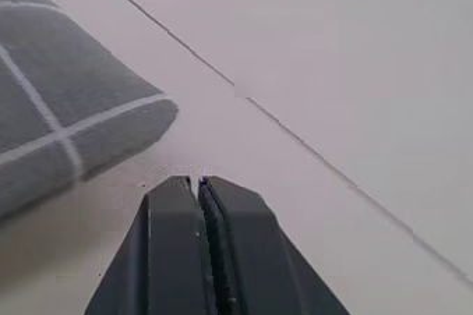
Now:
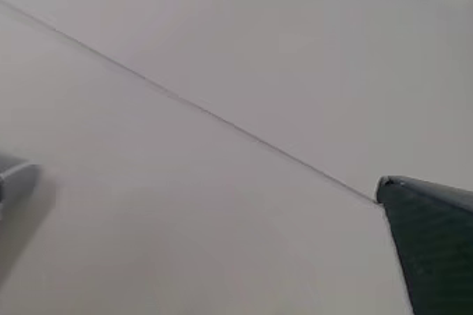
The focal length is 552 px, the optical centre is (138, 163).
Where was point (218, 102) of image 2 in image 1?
[259, 87]
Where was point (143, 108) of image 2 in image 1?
[172, 77]
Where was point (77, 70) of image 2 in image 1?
[93, 11]
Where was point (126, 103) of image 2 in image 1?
[152, 67]
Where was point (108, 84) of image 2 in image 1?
[130, 37]
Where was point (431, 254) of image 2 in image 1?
on the gripper
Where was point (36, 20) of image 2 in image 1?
out of view
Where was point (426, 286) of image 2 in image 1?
on the gripper
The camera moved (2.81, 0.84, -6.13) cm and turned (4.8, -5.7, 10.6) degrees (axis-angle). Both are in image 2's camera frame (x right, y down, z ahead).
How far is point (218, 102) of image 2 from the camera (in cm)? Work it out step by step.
In image 1: (259, 87)
Lens distortion: small
With the camera's turn undone = (259, 87) rotated by (-4.8, 5.7, -10.6) degrees = (304, 106)
Shift in x = 304 - 218 = 86 px
Pixels from centre = 304 - 138 = 166 px
Depth = (focal length × move right - pixels from centre × move ahead) / shift = (552 × 2.81 - 166 × (-6.13)) / 86 = (1551.12 - (-1017.58)) / 86 = 2568.7 / 86 = 29.9 cm
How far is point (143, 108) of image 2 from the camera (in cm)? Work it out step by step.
In image 1: (172, 77)
Lens distortion: small
With the camera's turn undone = (172, 77) rotated by (-4.8, 5.7, -10.6) degrees = (215, 113)
Shift in x = 215 - 143 = 72 px
Pixels from centre = 215 - 138 = 77 px
Depth = (focal length × move right - pixels from centre × move ahead) / shift = (552 × 2.81 - 77 × (-6.13)) / 72 = (1551.12 - (-472.01)) / 72 = 2023.13 / 72 = 28.1 cm
